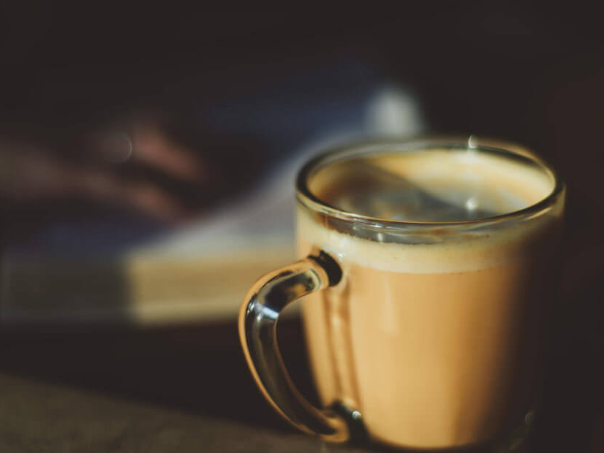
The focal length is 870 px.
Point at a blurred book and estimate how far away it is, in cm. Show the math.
Location: (195, 246)
Edges: (9, 324), (420, 112)
Size in pixels = sqrt((420 - 9)^2 + (324 - 112)^2) = 462 px
Real size: about 19.8 cm
Distance from the camera = focal length * real size / size in pixels = 870 * 19.8 / 462 = 37.3 cm
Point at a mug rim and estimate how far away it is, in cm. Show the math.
Location: (417, 147)
Edges: (297, 178), (562, 183)
Size in pixels = sqrt((562 - 297)^2 + (183 - 178)^2) = 265 px
Real size: about 8.6 cm
Distance from the camera = focal length * real size / size in pixels = 870 * 8.6 / 265 = 28.2 cm
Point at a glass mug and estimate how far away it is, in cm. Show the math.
Location: (416, 293)
Edges: (341, 441), (492, 143)
Size in pixels = sqrt((492 - 341)^2 + (441 - 143)^2) = 334 px
Real size: about 9.6 cm
Distance from the camera = focal length * real size / size in pixels = 870 * 9.6 / 334 = 25.0 cm
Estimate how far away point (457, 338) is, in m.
0.241
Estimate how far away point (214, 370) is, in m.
0.308
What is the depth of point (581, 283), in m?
0.343
